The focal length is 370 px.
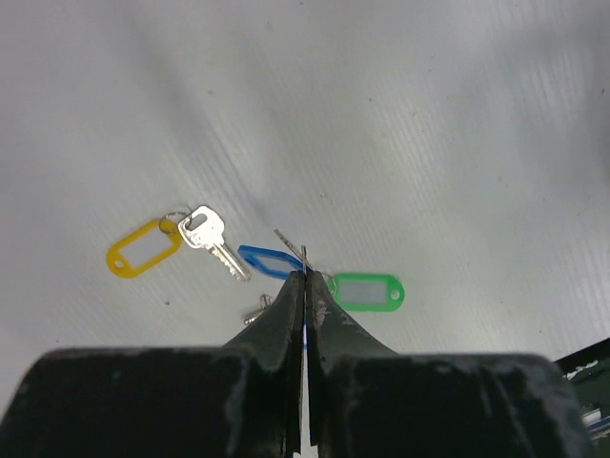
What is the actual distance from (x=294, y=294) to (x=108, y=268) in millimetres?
156

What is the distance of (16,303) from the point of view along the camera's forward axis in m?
0.223

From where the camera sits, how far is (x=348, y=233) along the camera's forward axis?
0.222 metres

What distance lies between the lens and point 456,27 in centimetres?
18.7

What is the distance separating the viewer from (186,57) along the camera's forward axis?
18.4 cm

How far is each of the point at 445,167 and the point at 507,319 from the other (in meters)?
0.119

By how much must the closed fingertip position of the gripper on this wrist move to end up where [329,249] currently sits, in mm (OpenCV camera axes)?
(13, -6, 75)

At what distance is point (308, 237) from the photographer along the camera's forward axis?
8.69 inches

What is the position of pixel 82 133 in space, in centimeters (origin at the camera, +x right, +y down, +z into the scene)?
(-12.0, -5.0, 19.3)

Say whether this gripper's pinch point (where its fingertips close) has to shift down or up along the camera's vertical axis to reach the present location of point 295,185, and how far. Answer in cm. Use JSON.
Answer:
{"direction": "up", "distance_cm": 4.3}

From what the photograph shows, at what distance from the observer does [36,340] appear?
0.763ft

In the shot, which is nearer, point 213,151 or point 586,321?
point 213,151

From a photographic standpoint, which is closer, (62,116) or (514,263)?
(62,116)

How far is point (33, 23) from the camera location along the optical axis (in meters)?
0.175

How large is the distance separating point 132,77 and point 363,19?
11.9 cm

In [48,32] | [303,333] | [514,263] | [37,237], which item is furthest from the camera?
[514,263]

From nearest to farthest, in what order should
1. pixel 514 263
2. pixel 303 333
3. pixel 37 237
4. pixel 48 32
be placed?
pixel 303 333 < pixel 48 32 < pixel 37 237 < pixel 514 263

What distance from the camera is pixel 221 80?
18.9cm

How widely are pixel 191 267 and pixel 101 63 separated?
117 millimetres

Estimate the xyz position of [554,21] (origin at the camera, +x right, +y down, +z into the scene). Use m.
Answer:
(0.125, -0.106, 0.189)

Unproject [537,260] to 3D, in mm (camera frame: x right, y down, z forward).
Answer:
(145, 21, 237)

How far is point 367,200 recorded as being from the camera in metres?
0.215

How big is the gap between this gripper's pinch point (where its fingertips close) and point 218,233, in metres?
0.085

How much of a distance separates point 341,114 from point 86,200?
148mm

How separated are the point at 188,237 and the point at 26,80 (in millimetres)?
110

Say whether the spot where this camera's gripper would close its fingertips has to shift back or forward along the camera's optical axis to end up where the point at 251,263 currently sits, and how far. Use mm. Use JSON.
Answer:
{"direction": "forward", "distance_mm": 75}

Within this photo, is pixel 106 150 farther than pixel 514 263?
No
